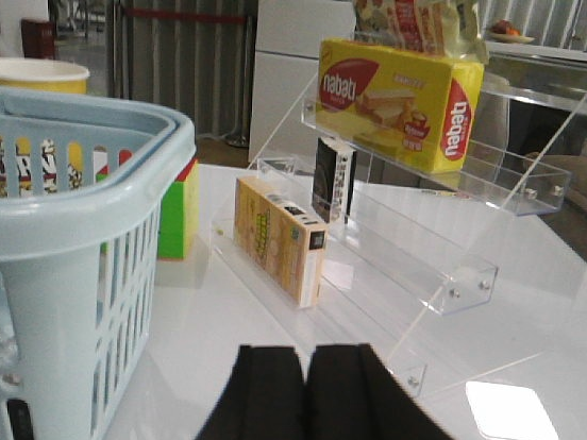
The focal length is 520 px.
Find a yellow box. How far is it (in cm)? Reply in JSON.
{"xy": [403, 103], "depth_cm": 47.0}
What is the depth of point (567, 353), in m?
0.487
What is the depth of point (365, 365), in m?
0.103
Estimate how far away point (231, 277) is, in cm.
55.2
